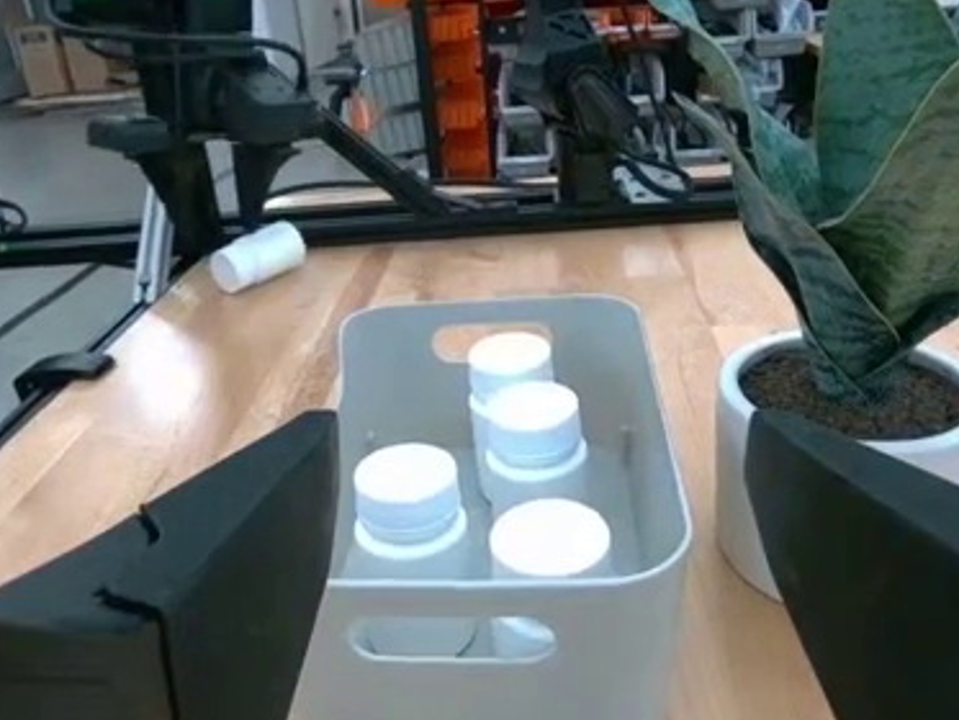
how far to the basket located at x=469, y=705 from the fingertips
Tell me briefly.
About 0.165 m.
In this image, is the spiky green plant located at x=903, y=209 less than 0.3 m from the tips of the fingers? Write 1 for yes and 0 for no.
1
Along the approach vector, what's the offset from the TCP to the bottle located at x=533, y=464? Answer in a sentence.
It's 0.174 m.
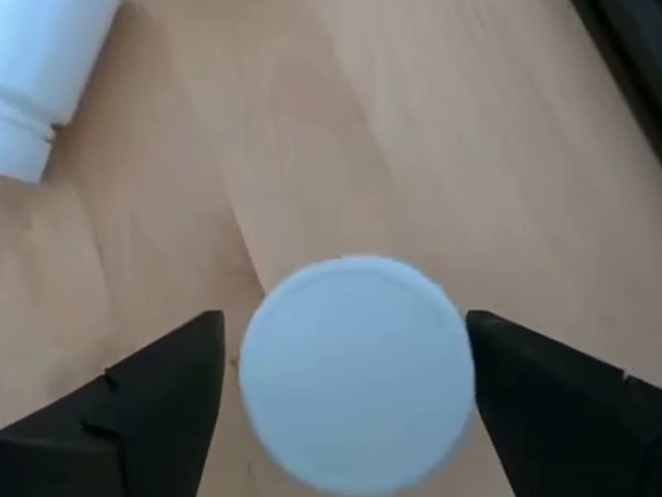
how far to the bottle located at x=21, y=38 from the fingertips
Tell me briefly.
About 0.118 m.
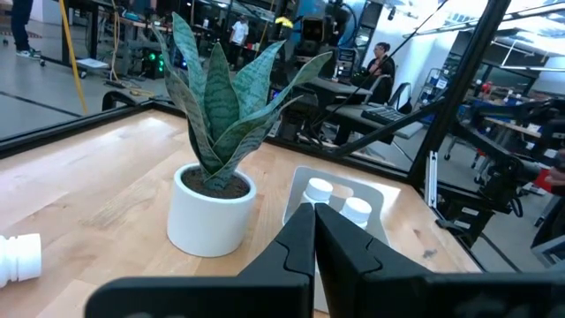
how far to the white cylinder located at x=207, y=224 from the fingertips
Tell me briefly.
About 0.220 m.
